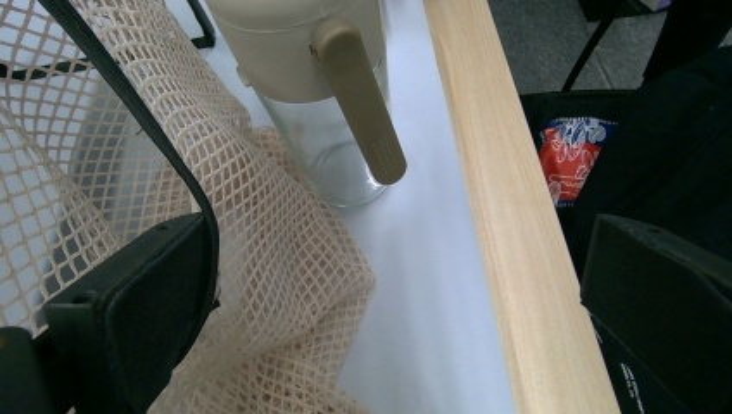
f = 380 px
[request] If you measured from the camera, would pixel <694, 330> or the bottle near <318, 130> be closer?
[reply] Pixel <694, 330>.
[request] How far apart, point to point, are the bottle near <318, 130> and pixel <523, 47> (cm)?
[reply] 112 centimetres.
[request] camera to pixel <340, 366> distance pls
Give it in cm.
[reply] 21 centimetres.
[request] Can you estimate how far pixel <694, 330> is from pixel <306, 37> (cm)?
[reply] 12 centimetres.
